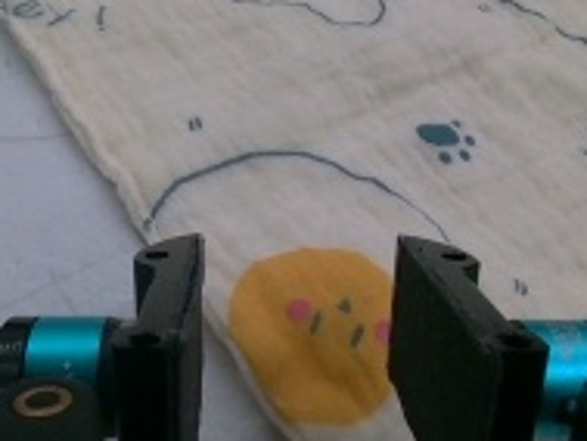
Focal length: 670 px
**Find the real distance, not the image one, between the spot at (231,411) and the spot at (259,1).**
~0.122 metres

**Figure out whether the spot at (259,1) or the spot at (153,113) is nearer the camera.**
the spot at (153,113)

**Farther one, the spot at (231,411) or the spot at (156,135)?**
the spot at (156,135)

**please estimate depth for the spot at (448,138)**
~0.175 metres

